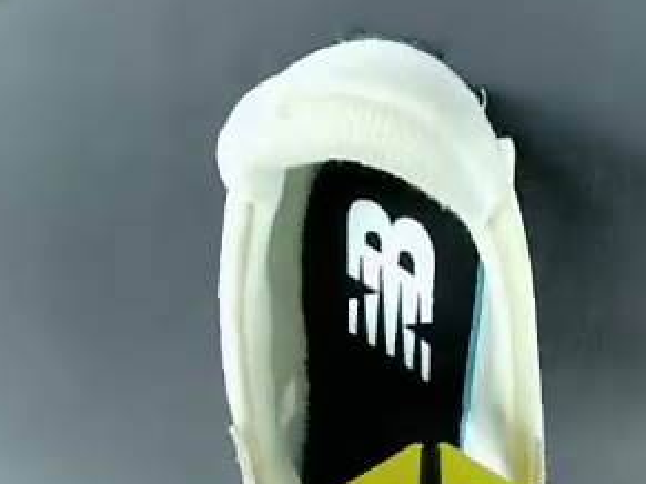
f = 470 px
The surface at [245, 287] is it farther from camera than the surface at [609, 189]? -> no
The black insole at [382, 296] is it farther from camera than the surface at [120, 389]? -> no
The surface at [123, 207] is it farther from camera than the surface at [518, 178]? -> yes
